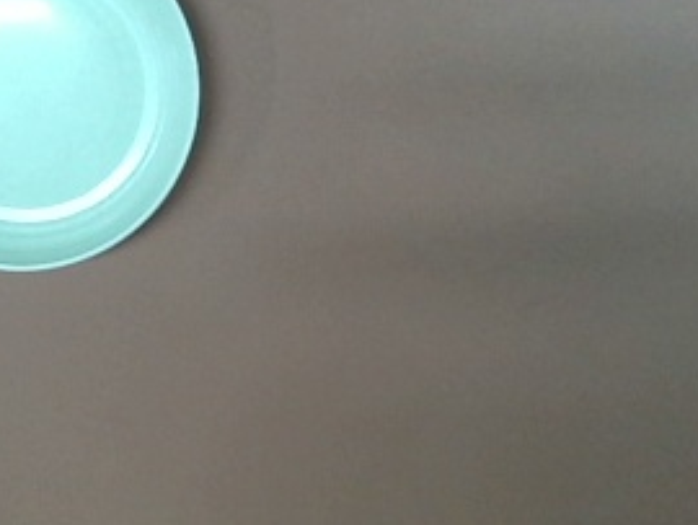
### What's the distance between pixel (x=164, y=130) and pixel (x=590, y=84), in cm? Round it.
24cm

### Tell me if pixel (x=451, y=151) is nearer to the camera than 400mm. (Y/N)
N

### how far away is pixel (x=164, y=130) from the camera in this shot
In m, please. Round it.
0.54m

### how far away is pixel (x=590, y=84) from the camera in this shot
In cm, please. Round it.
58cm

